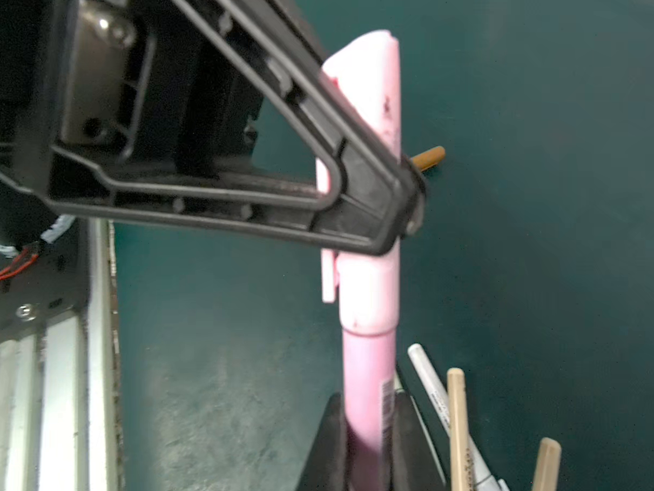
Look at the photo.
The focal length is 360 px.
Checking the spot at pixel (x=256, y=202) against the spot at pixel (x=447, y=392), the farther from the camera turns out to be the spot at pixel (x=447, y=392).
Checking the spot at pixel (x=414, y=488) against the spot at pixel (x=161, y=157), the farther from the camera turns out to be the spot at pixel (x=161, y=157).
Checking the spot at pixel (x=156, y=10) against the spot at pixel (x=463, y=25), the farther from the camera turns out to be the spot at pixel (x=463, y=25).
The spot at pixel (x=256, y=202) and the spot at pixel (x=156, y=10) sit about 4.0 centimeters from each other.
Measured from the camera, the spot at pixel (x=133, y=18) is 7.3 centimeters away.
